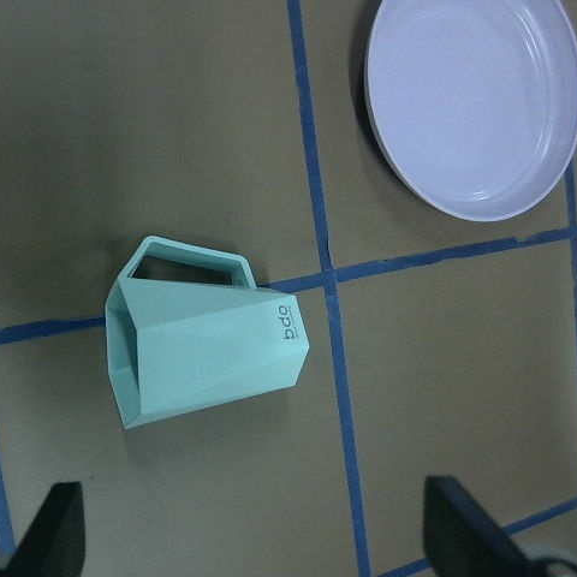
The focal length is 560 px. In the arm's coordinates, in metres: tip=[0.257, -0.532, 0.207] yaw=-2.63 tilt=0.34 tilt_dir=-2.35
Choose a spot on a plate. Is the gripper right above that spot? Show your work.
Plate: at (475, 81)
Going straight down, the gripper lands at: (150, 398)
Gap right in the picture: about 0.273 m
Gap up in the picture: about 0.208 m
Picture right, in the arm's axes = (cos(yaw), sin(yaw)) = (cos(-2.63), sin(-2.63)) = (-0.872, -0.490)
Picture up, in the arm's axes = (-sin(yaw), cos(yaw)) = (0.490, -0.872)
Move = gap right * picture right + gap up * picture up = 0.273 * (-0.872, -0.490) + 0.208 * (0.490, -0.872) = (-0.136, -0.315) m
Target = tip + move = (0.257, -0.532) + (-0.136, -0.315) = (0.121, -0.847) m
Length of the move = sqrt((-0.136)^2 + (-0.315)^2) = 0.343 m
Lined up (within 0.02 m)? 0.343 >= 0.02, so no
